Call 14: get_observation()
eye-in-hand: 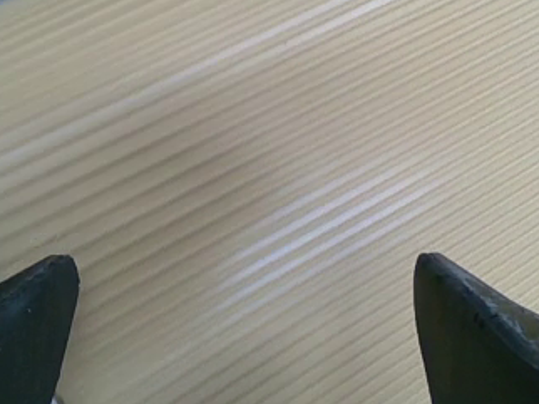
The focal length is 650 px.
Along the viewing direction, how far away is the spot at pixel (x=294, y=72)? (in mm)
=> approx. 177 millimeters
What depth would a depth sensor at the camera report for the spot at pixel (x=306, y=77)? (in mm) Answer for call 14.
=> approx. 178 millimeters
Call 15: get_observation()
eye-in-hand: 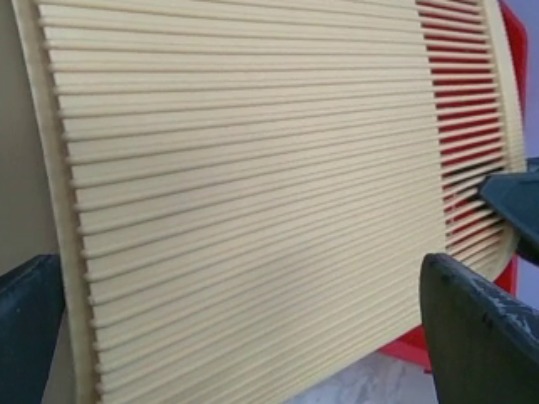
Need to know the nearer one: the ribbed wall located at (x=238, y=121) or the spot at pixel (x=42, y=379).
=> the spot at pixel (x=42, y=379)
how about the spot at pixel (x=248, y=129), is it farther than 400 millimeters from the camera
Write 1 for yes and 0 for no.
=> 0
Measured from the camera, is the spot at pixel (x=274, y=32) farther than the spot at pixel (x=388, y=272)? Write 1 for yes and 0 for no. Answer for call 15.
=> 0
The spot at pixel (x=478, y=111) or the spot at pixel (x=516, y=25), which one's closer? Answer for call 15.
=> the spot at pixel (x=478, y=111)
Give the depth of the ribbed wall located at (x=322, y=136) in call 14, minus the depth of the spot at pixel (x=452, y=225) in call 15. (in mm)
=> -112 millimeters
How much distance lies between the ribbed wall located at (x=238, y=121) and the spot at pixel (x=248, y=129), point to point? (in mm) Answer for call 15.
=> approx. 5 millimeters
